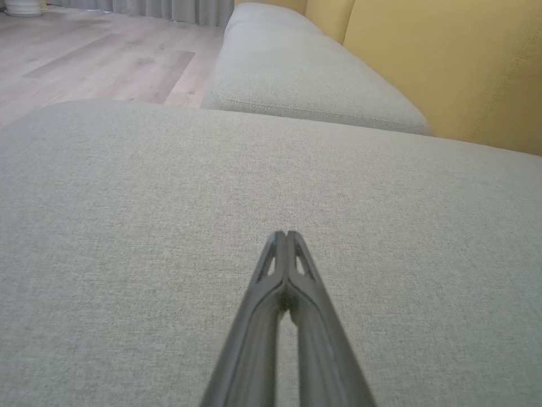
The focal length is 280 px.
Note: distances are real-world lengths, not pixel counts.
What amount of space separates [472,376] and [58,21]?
3.47 m

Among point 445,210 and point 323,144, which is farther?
point 323,144

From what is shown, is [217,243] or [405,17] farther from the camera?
[405,17]

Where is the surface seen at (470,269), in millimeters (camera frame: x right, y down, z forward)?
(175, 58, 228)

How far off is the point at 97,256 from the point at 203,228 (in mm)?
77

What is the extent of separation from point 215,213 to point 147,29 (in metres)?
3.10

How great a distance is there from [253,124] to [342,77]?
1.453ft

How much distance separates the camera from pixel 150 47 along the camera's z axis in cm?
214.9

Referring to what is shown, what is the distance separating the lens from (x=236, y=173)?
29.2cm

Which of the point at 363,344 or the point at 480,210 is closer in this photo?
the point at 363,344

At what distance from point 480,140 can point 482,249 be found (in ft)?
1.70

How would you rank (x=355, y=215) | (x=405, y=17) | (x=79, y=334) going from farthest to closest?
(x=405, y=17)
(x=355, y=215)
(x=79, y=334)

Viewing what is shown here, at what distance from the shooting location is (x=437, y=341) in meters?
0.18

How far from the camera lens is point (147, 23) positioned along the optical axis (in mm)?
2875

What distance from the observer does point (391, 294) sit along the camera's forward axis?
0.664 feet

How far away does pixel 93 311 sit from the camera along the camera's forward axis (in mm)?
170

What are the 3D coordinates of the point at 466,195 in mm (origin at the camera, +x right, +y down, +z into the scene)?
(232, -9, 313)

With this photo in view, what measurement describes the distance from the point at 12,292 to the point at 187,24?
146.09 inches

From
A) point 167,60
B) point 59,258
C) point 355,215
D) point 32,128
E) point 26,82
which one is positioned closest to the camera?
point 59,258

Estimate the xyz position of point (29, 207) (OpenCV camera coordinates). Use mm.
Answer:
(-199, 3, 229)

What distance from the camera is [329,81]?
694 mm

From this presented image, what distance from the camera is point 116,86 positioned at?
1.45 meters

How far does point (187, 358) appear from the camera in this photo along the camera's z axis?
0.519 ft
